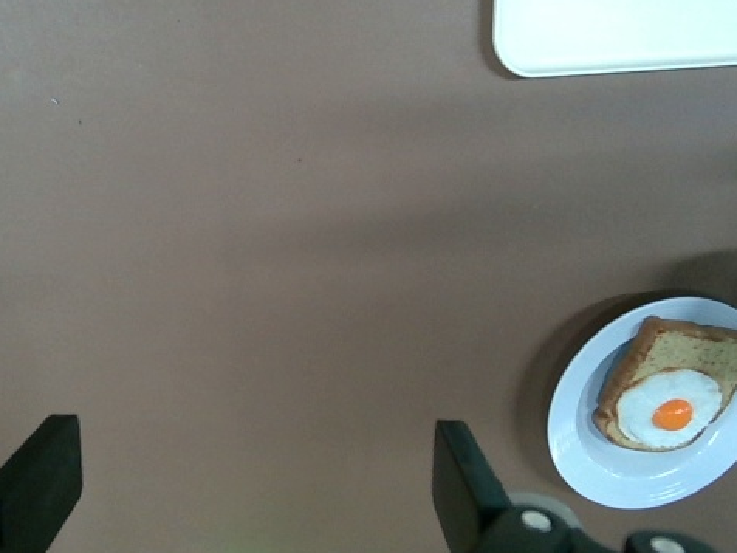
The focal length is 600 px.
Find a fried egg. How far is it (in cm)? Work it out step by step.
Pixel: (668, 406)
Edge pixels: (618, 408), (719, 408)
Apparent size = 719 - 618 = 101 px
Real size: about 9.4 cm
Depth = focal length * real size / apparent size = 600 * 9.4 / 101 = 55.8 cm
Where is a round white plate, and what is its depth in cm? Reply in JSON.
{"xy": [617, 476], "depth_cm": 57.0}
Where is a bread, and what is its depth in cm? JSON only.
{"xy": [726, 355], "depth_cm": 52.2}
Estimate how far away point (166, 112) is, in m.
0.459
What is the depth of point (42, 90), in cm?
44.5
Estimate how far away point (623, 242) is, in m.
0.533
